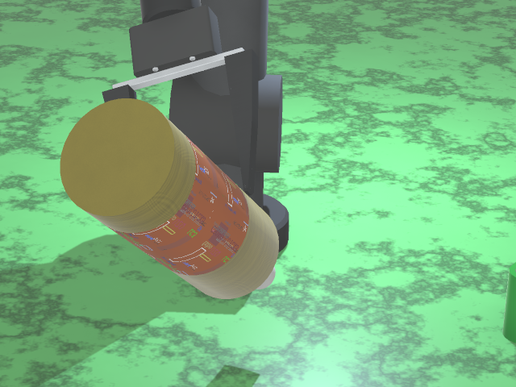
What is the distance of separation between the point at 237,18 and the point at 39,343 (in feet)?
1.230

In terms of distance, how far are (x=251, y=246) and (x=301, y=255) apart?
330 millimetres

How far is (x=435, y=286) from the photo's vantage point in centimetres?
129.0

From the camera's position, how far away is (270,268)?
3.526 feet

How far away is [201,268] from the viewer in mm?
1000

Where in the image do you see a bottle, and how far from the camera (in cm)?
(168,198), 88.8 cm

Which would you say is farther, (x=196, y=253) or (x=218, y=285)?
(x=218, y=285)

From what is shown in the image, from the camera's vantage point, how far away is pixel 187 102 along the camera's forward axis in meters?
1.286

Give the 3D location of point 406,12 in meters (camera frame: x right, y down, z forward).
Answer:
(0.266, -0.324, 2.282)

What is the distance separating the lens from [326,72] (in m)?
1.948

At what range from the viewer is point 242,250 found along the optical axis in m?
1.016

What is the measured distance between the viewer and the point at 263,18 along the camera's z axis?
1.291m

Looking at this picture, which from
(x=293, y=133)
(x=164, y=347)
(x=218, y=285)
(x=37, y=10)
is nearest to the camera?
(x=218, y=285)

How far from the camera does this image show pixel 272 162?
129.9cm

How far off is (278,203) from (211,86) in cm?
17.2

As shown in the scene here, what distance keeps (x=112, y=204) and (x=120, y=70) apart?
1.084 metres

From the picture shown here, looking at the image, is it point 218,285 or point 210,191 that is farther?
point 218,285

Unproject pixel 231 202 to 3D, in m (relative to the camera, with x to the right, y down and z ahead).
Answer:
(-0.020, 0.007, 0.980)
